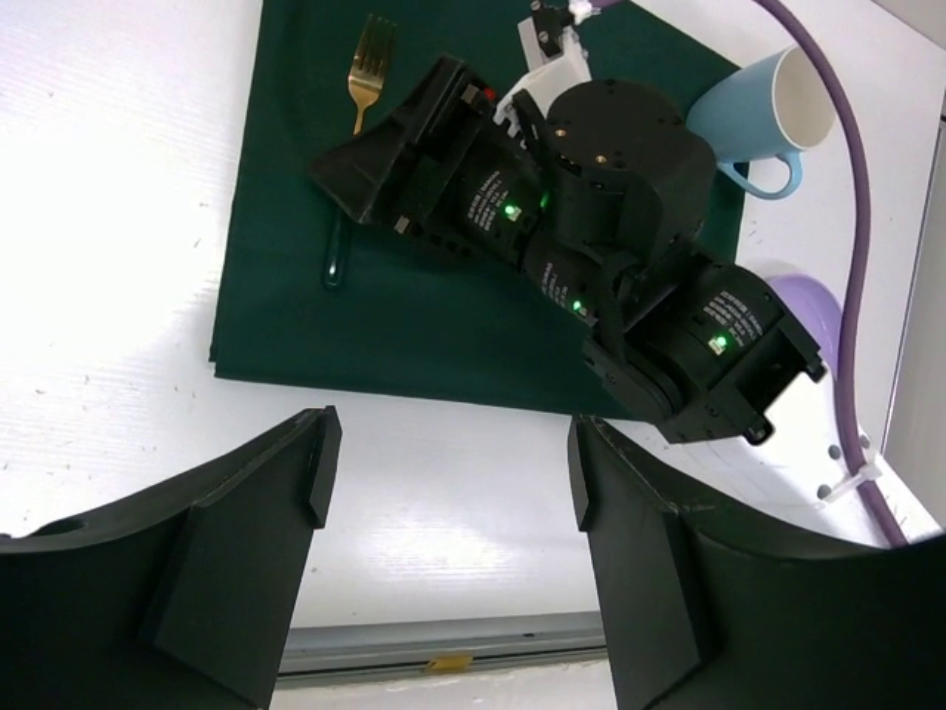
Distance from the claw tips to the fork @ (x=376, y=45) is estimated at 0.37 metres.
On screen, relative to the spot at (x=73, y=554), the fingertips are higher.
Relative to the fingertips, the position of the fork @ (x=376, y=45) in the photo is higher.
